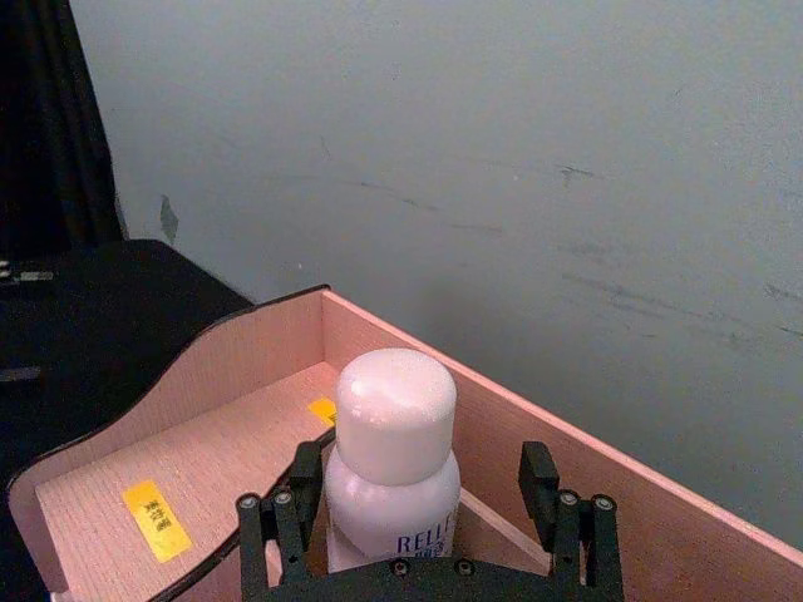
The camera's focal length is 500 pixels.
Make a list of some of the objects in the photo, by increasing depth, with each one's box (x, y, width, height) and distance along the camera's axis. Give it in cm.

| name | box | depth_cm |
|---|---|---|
| white plastic bottle | [325, 349, 135, 223] | 14.2 |
| yellow label sticker | [123, 480, 69, 83] | 22.8 |
| pink wooden shelf | [10, 290, 793, 312] | 29.5 |
| yellow label sticker | [307, 396, 29, 30] | 30.5 |
| black curtain | [0, 0, 122, 258] | 83.1 |

